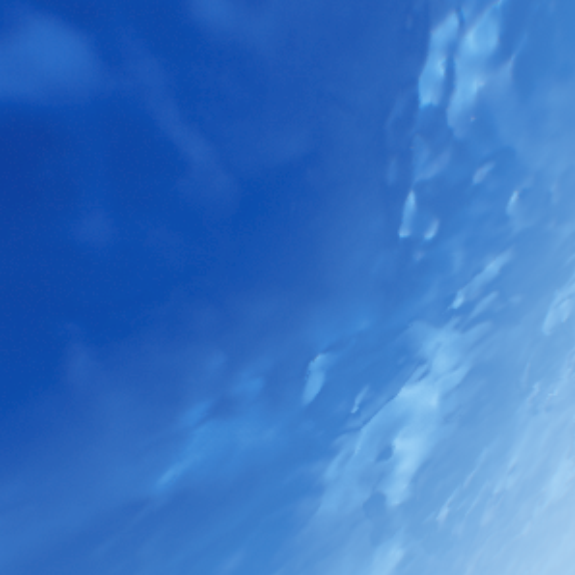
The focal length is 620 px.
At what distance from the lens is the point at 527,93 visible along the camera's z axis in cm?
1381

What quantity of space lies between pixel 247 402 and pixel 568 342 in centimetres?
1606

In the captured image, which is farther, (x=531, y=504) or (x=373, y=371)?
(x=531, y=504)

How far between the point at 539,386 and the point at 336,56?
17.5 m

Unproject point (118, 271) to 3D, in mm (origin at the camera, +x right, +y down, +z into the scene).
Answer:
(-2261, -131, 9156)

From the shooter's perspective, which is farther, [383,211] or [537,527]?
[537,527]

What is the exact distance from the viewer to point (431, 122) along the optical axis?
12128 millimetres

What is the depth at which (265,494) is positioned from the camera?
13.8 m

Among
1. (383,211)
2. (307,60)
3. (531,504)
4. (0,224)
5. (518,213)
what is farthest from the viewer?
(531,504)

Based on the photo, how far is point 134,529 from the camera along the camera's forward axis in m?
11.4

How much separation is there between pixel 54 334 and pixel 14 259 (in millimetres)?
1206

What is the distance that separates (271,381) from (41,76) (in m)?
6.54

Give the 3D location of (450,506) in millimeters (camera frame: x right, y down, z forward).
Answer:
(6342, 8554, 22408)

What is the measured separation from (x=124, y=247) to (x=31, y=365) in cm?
202

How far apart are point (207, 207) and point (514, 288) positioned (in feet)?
36.7

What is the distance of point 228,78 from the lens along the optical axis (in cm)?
908

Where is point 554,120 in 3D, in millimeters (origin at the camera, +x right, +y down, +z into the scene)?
(6512, -3950, 15044)

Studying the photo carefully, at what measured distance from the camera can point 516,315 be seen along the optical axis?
18.6m

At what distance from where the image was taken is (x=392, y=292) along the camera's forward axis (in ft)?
44.8

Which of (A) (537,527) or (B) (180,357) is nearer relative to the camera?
(B) (180,357)

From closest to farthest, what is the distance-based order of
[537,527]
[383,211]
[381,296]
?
[383,211], [381,296], [537,527]

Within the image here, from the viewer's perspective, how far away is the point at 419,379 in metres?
16.2

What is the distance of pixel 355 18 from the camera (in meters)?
10.0
